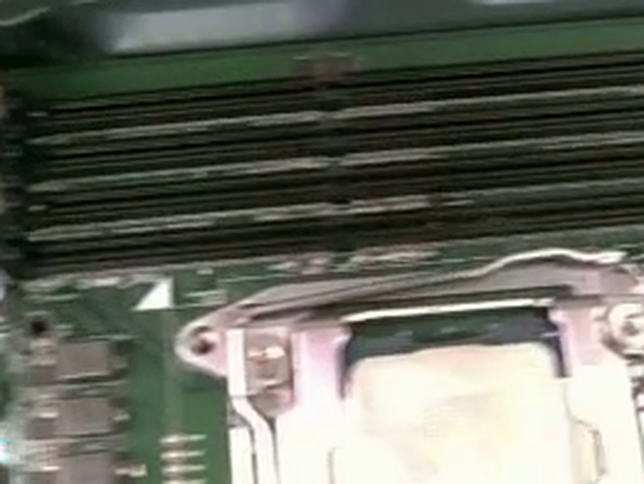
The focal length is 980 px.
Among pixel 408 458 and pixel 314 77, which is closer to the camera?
pixel 408 458

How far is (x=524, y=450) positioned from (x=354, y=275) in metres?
0.047

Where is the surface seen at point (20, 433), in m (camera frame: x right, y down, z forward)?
(-0.057, 0.036, 0.187)

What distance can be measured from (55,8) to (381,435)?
0.347ft

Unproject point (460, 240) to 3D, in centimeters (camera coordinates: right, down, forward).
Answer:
(2.8, 0.0, 19.5)

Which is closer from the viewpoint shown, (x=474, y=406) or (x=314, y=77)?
(x=474, y=406)

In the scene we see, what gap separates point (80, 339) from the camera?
192 millimetres

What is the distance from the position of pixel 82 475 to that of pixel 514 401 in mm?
80

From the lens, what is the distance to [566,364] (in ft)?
0.596

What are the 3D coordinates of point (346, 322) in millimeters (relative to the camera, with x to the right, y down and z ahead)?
(5, 15, 187)

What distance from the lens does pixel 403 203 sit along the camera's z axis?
0.197 meters

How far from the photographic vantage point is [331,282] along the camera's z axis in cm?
19.3

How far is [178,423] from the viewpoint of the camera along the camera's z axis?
0.187 meters

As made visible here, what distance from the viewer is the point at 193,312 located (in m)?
0.193

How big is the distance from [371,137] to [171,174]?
0.041 meters

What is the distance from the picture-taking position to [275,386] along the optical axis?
183 mm

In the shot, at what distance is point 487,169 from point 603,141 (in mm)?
25

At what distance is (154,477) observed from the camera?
0.184m

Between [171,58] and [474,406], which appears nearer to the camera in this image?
[474,406]

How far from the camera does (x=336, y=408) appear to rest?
181 mm

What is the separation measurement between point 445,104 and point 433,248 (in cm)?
3.1
